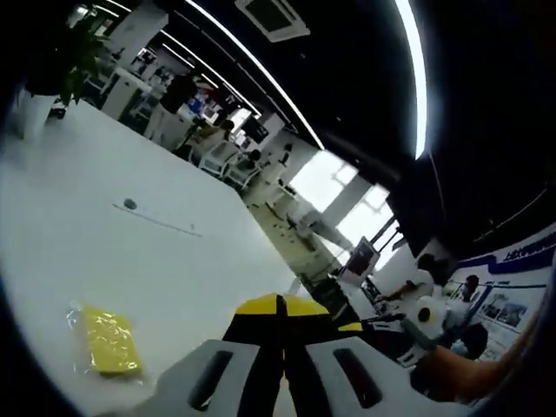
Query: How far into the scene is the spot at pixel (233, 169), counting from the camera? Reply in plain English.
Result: The range from the camera to the spot at pixel (233, 169) is 318.4 cm.
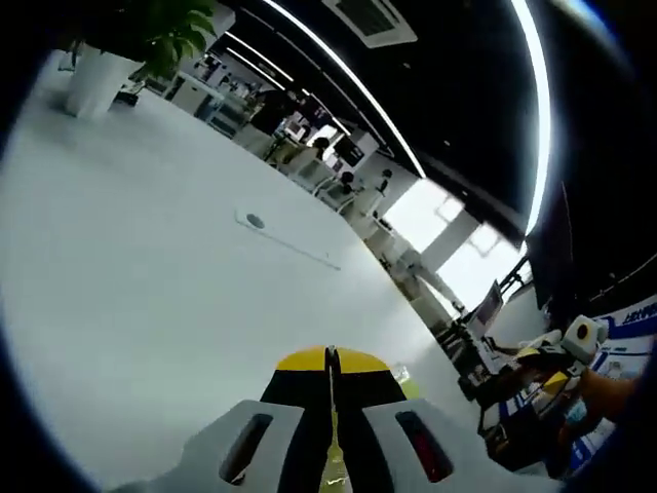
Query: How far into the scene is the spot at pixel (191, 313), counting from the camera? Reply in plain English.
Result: The range from the camera to the spot at pixel (191, 313) is 16.1 cm.
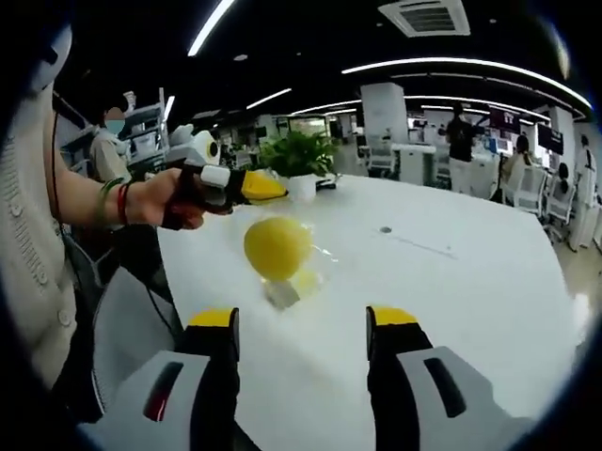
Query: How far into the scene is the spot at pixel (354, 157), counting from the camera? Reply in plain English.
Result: The range from the camera to the spot at pixel (354, 157) is 480.2 cm.
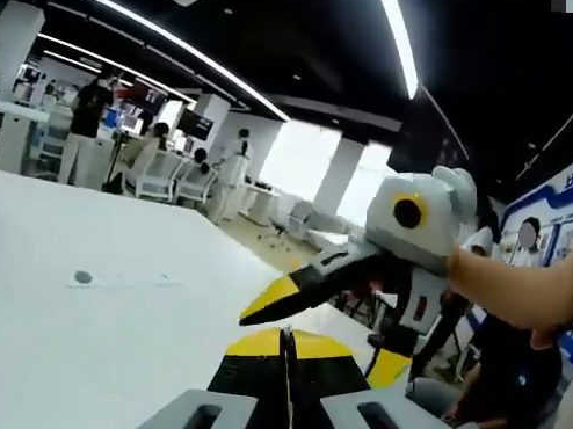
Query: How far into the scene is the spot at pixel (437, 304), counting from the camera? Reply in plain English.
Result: The range from the camera to the spot at pixel (437, 304) is 15.7 cm.
